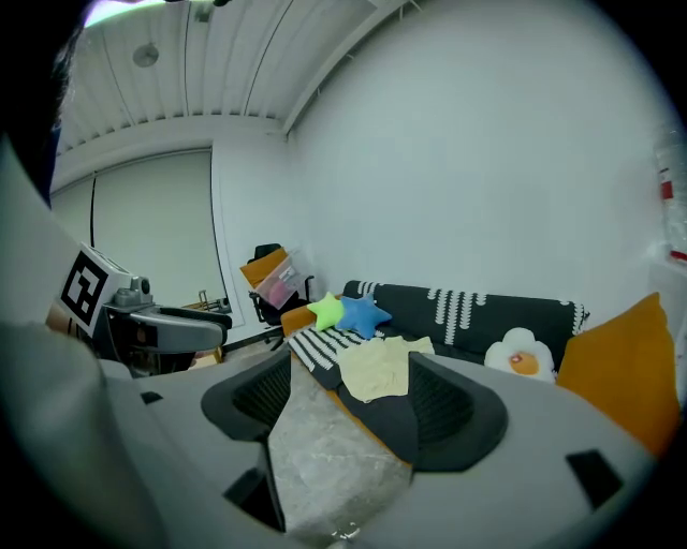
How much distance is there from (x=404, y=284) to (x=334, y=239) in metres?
0.832

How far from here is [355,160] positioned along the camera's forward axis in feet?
3.771

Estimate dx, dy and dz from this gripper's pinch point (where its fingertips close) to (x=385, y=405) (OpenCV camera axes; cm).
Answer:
(15.8, 42.8, 37.7)

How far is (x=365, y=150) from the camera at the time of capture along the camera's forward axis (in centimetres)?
105.4

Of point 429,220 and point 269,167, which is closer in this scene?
point 429,220

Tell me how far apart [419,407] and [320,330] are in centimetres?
113.6

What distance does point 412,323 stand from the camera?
919mm

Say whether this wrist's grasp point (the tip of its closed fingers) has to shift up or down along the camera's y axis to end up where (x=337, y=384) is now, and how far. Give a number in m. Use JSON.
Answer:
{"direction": "down", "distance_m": 0.432}

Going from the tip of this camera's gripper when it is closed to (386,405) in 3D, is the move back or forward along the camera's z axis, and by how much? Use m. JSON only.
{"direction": "forward", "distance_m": 0.377}

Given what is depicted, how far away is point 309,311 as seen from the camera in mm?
1252

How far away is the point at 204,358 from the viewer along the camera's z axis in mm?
1185

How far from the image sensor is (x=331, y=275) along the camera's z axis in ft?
5.737

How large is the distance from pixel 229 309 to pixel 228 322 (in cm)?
189.5

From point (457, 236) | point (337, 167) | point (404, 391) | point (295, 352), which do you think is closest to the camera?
point (404, 391)

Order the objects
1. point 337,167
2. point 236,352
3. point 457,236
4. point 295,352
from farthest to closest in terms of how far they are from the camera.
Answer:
point 236,352 → point 337,167 → point 295,352 → point 457,236

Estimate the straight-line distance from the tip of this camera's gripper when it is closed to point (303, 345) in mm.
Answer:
1014

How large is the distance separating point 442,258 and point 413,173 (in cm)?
53.3

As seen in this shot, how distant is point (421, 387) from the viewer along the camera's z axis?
0.224 feet

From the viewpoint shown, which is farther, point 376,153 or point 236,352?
point 236,352

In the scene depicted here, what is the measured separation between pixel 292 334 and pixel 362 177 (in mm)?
1314

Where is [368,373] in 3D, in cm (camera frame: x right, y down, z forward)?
(10.9, 44.6, 65.1)

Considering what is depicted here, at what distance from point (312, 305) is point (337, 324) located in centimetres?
29.3

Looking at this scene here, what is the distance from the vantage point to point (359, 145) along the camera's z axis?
1087 mm

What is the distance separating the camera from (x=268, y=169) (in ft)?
5.816

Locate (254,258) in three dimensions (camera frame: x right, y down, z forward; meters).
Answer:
(-0.990, -0.160, 1.673)

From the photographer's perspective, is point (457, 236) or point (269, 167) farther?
point (269, 167)

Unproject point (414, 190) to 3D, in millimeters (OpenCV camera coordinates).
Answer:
(419, -493, 858)
